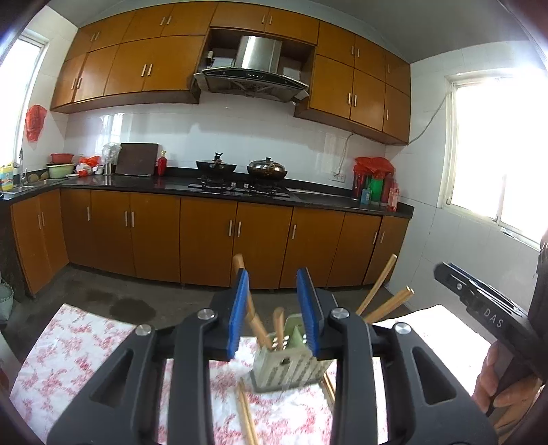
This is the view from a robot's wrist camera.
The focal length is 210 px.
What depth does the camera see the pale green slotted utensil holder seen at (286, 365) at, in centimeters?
around 25.4 cm
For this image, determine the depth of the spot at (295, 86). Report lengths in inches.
around 51.4 in
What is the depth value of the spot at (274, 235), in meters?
around 1.463 m
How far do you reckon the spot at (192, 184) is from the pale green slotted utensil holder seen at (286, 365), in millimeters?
around 1434 mm
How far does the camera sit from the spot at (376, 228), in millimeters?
around 1621 mm
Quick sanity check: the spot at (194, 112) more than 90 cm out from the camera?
yes
